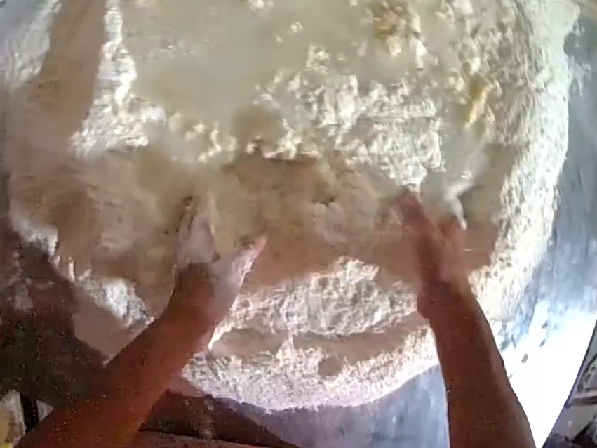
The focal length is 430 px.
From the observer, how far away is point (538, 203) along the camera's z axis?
0.535m

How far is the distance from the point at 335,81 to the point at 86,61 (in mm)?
315

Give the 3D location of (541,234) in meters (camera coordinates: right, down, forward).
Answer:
(0.351, 0.029, 0.550)

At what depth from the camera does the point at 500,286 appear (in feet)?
1.783

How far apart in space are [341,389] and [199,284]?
260 millimetres

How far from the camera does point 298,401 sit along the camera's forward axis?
0.543m

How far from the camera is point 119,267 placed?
473 millimetres

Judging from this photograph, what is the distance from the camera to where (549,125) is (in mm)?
474

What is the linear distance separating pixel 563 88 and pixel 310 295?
46.4 centimetres

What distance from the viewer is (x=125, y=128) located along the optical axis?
0.448m

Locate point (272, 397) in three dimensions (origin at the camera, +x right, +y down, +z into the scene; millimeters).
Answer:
(-27, 229, 537)

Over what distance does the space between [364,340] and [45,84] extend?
523mm

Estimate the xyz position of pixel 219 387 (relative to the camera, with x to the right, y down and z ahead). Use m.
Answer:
(-0.095, 0.215, 0.529)

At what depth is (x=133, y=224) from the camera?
1.501 ft

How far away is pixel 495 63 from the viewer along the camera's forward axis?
1.528 feet

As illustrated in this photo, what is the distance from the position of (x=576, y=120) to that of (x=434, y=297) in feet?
1.274

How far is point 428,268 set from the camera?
0.404 metres
